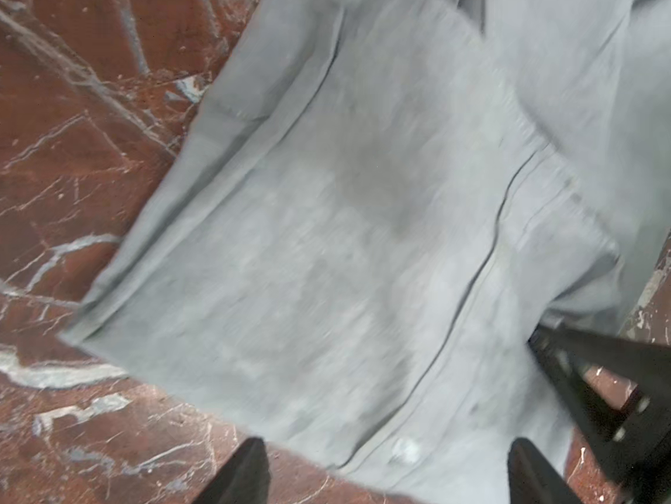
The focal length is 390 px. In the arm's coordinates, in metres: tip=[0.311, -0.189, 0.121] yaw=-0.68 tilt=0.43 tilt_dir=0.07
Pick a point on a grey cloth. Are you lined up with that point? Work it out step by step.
Grey cloth: at (502, 60)
Spot straight below the gripper: (313, 305)
Offset right in the image ≈ 0.089 m
Offset up in the image ≈ 0.112 m
Image right, in the arm's axes = (cos(yaw), sin(yaw)) = (cos(-0.68), sin(-0.68)) = (0.778, -0.629)
Image up, in the arm's axes = (-sin(yaw), cos(yaw)) = (0.629, 0.778)
Move = offset right * image right + offset up * image up = 0.089 * (0.778, -0.629) + 0.112 * (0.629, 0.778) = (0.140, 0.031) m
Goal = tip + move = (0.311, -0.189) + (0.140, 0.031) = (0.451, -0.158) m
Length of the move = sqrt(0.140^2 + 0.031^2) = 0.143 m
Lined up (within 0.02 m)? 0.143 >= 0.02, so no
